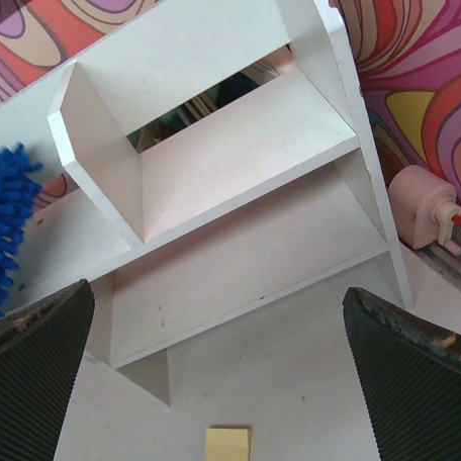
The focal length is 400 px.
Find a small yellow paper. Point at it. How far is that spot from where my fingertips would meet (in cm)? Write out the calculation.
Where the fingertips would meet: pixel (218, 293), depth ≈ 14.9 cm
Small yellow paper: pixel (226, 444), depth ≈ 43.8 cm
Forward = object depth − fingertip depth = 43.8 − 14.9 = 28.9 cm
Right of the fingertips ≈ 0.7 cm
Down from the fingertips ≈ 20.0 cm
Distance = √(forward² + right² + down²) = √(28.9² + 0.7² + 20.0²) = 35.2 cm
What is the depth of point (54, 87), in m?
0.355
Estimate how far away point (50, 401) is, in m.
0.114
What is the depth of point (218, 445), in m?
0.442
